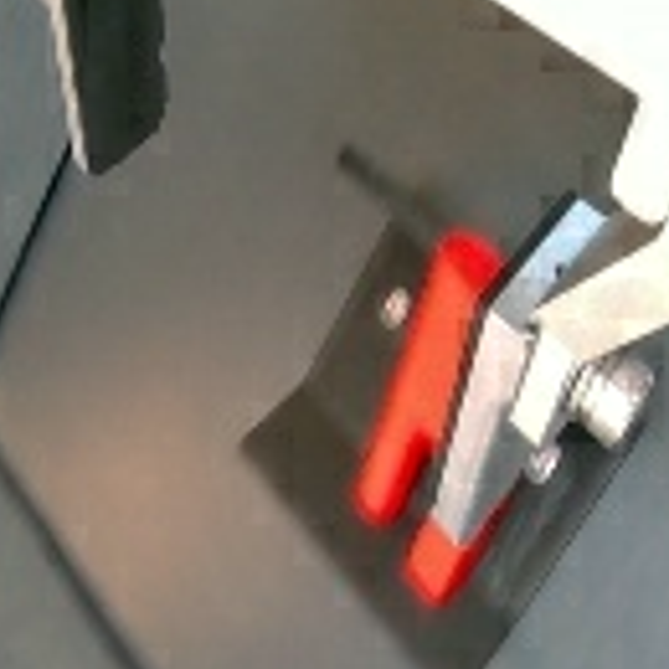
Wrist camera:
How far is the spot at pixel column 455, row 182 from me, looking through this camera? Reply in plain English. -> From where the picture was taken, the spot at pixel column 455, row 182 is about 35.2 cm away.
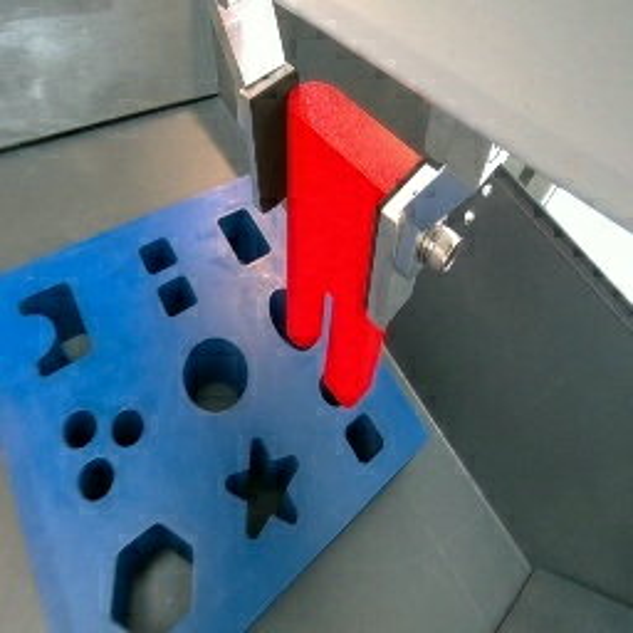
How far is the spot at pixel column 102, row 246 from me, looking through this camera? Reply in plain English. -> From where the picture was taken, the spot at pixel column 102, row 246 is about 28.5 cm away.
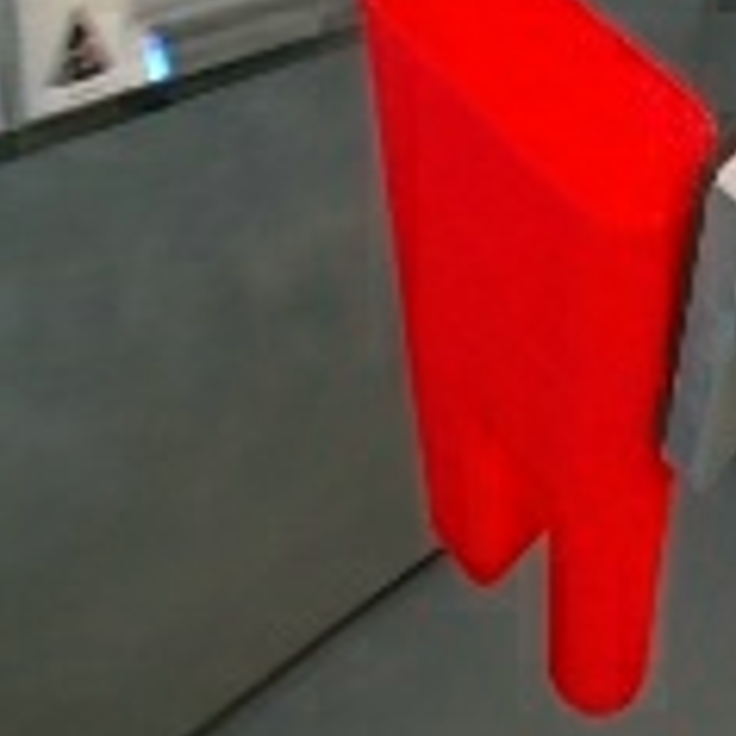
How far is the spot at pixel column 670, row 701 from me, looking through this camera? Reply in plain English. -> From where the picture was taken, the spot at pixel column 670, row 701 is about 48.2 cm away.
